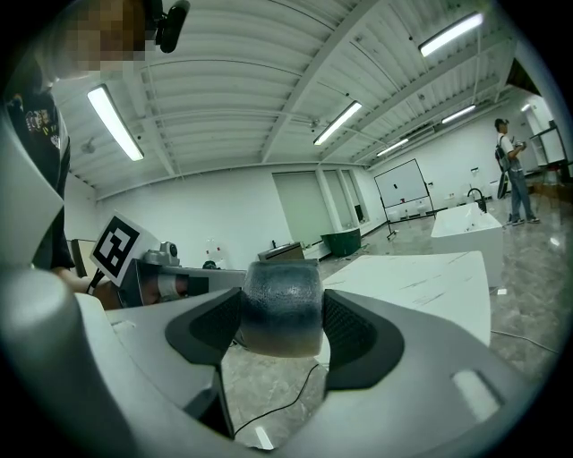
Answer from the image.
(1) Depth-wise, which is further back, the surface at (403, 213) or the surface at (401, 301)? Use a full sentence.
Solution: Looking at the surface at (403, 213) and the surface at (401, 301), the one further back is the surface at (403, 213).
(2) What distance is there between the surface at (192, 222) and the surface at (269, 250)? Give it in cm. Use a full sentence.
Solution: The segment joining the surface at (192, 222) and the surface at (269, 250) has a length of 163 centimeters.
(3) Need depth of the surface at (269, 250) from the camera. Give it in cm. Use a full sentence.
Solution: The camera is separated from the surface at (269, 250) by 267 centimeters.
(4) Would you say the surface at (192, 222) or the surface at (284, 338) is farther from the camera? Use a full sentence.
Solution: Of the surface at (192, 222) and the surface at (284, 338), the more remote from the camera is the surface at (192, 222).
